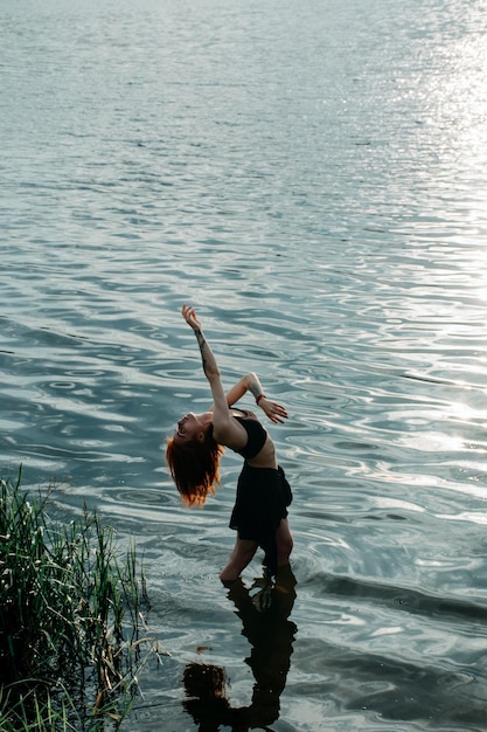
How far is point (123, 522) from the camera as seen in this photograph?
9430 millimetres

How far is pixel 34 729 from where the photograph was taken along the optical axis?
584 centimetres

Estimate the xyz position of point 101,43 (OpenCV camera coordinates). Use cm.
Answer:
(-859, -1940, 6450)

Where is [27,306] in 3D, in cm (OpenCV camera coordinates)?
(-333, -91, 1647)

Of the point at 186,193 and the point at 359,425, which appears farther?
the point at 186,193

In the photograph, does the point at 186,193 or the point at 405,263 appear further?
the point at 186,193

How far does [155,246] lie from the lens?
20.9 meters

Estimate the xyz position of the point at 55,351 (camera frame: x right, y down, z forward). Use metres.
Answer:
(-2.54, -0.20, 14.43)

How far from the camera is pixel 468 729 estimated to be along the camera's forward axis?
6.45 metres

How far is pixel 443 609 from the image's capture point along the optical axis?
7.93 m

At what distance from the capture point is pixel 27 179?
27672 mm

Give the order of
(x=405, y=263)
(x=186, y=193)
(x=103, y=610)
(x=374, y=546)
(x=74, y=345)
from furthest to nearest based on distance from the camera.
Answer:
(x=186, y=193) > (x=405, y=263) > (x=74, y=345) > (x=374, y=546) > (x=103, y=610)

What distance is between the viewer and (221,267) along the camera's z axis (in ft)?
63.0

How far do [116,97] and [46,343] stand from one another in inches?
1231

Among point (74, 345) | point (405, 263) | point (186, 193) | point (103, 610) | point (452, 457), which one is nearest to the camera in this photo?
point (103, 610)

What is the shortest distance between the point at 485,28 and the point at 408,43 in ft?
24.2

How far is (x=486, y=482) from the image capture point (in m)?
10.0

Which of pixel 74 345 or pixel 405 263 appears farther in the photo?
pixel 405 263

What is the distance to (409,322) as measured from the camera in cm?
1556

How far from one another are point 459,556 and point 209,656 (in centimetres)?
248

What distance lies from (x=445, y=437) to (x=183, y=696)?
5.19 metres

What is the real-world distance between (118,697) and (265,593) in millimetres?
1820

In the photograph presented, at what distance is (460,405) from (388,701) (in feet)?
18.9
